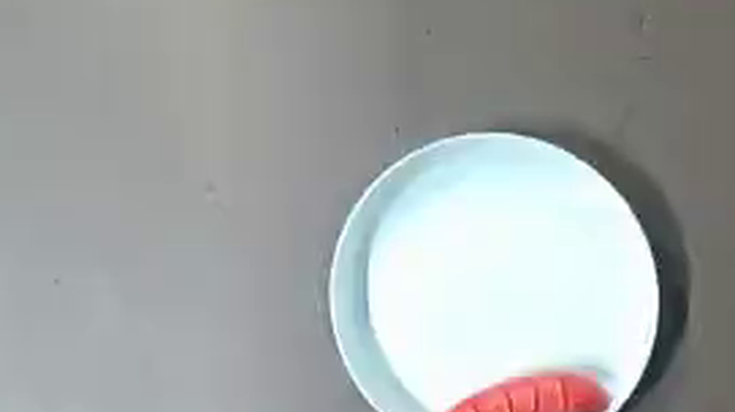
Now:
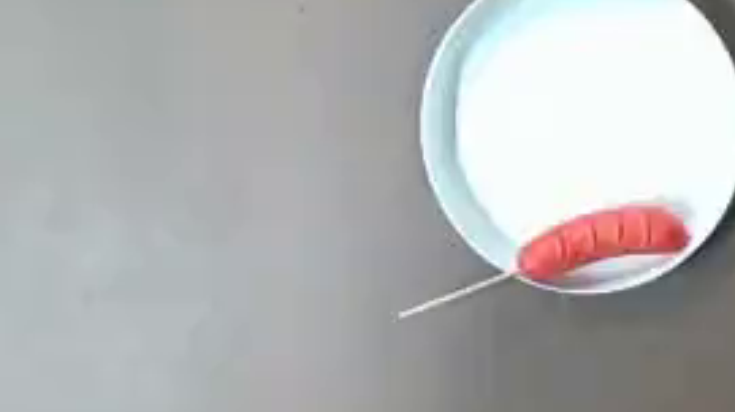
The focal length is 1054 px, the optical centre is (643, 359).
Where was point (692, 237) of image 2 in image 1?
[611, 400]
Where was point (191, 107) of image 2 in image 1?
[98, 290]
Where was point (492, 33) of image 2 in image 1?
[399, 207]
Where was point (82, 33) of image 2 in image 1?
out of view
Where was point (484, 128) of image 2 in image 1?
[396, 300]
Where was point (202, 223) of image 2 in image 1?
[112, 406]
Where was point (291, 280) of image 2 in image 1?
out of view
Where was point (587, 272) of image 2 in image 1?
out of view
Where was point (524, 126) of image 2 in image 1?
[437, 296]
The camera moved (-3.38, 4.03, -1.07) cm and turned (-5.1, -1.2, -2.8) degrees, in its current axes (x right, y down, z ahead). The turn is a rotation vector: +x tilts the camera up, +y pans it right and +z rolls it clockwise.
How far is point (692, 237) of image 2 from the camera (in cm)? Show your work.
Same point in image 1: (611, 400)
Lens distortion: small
With the camera's turn undone = (611, 400) rotated by (5.1, 1.2, 2.8) degrees = (633, 305)
Parallax in y = 305 - 237 = 68 px
Pixels from centre = 305 - 359 = -54 px
Depth = (focal length * move down - pixels from centre * move ahead) / parallax = (1054 * 4.03 - (-54) * (-1.07)) / 68 = (4247.62 - 57.78) / 68 = 4189.84 / 68 = 61.6 cm
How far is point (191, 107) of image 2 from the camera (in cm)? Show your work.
Same point in image 1: (98, 290)
Lens distortion: small
With the camera's turn undone = (98, 290) rotated by (5.1, 1.2, 2.8) degrees = (126, 170)
Parallax in x = 126 - 191 = -65 px
Pixels from centre = 126 - 643 = -517 px
Depth = (focal length * move right - pixels from centre * move ahead) / parallax = (1054 * (-3.38) - (-517) * (-1.07)) / (-65) = (-3562.52 - 553.19) / (-65) = -4115.71 / (-65) = 63.3 cm
